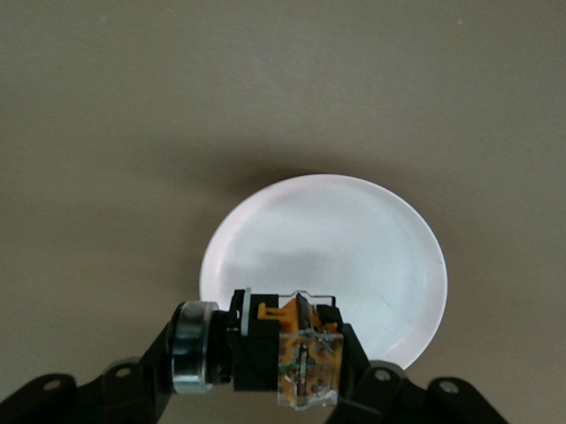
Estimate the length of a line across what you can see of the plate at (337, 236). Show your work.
Actual span ≈ 17.2 cm
Opposite edges: (223, 221), (446, 296)
Span in pixels = √((446 - 223)² + (296 - 221)²) = 235 px
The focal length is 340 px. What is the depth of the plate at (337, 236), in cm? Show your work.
Depth = focal length × actual span / span in pixels = 340 × 17.2 / 235 = 24.9 cm
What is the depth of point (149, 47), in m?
0.236
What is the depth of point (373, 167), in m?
0.250
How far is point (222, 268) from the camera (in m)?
0.266
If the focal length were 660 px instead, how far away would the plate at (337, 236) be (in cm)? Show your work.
Depth = focal length × actual span / span in pixels = 660 × 17.2 / 235 = 48.3 cm
